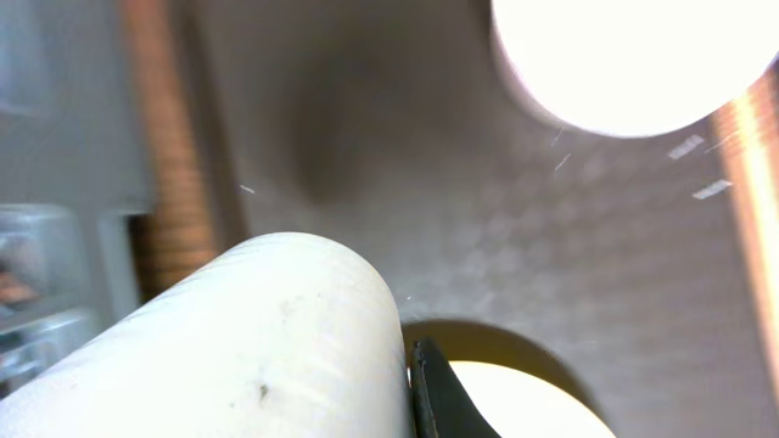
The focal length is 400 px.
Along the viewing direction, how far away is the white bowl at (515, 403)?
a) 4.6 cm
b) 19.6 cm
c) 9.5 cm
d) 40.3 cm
b) 19.6 cm

